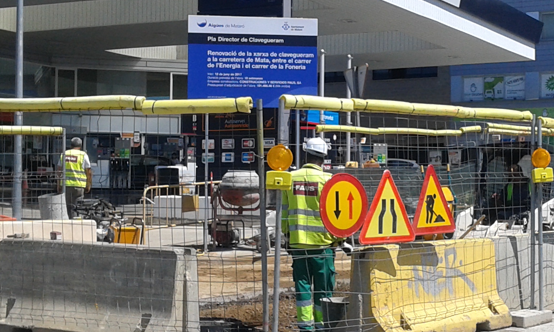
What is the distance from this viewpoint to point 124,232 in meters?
13.0

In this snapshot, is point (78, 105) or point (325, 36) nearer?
point (78, 105)

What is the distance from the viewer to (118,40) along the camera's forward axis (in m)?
33.7

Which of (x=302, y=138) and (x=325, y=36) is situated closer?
(x=302, y=138)

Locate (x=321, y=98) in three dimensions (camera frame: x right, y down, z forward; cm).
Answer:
(39, -59, 745)

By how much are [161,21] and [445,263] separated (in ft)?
74.9

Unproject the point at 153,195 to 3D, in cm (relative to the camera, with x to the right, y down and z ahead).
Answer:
(-247, 60, 1722)

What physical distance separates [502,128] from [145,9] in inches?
723

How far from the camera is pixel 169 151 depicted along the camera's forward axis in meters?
31.1

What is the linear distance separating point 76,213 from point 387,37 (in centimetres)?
2116

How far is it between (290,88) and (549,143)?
5468 mm

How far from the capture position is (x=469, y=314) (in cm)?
839

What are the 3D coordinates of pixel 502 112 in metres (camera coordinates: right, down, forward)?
(2.54, -0.61, 9.46)

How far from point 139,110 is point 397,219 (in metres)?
2.66

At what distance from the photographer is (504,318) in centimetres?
873

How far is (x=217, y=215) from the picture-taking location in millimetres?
14021

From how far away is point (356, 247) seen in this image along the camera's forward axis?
794cm

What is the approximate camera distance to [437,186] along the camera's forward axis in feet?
28.0

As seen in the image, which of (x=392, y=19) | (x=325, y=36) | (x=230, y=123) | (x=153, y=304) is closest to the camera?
(x=153, y=304)

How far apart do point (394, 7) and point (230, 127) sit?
968 cm

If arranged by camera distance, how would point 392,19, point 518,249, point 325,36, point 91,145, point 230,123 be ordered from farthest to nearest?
1. point 325,36
2. point 392,19
3. point 91,145
4. point 230,123
5. point 518,249

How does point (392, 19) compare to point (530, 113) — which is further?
point (392, 19)

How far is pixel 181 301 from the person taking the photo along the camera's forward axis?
7.56 metres
